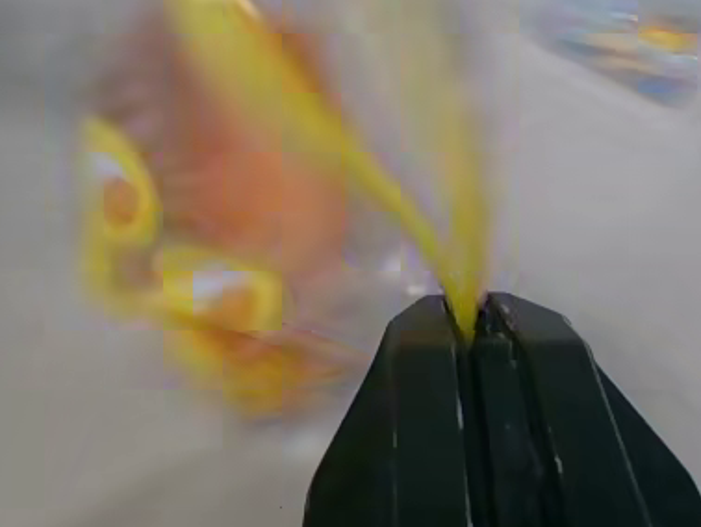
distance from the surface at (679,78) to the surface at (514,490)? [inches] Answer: It comes to 13.1 inches.
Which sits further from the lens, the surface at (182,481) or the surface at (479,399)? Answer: The more distant is the surface at (182,481).
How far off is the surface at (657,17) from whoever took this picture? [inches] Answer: About 15.1 inches.
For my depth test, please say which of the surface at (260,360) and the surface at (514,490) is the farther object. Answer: The surface at (260,360) is the farther one.
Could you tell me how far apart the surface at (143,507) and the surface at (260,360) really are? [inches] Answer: ~1.7 inches
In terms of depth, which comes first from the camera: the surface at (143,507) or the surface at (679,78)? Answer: The surface at (143,507), I think.
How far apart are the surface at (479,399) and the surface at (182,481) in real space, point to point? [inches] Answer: Approximately 4.7 inches.
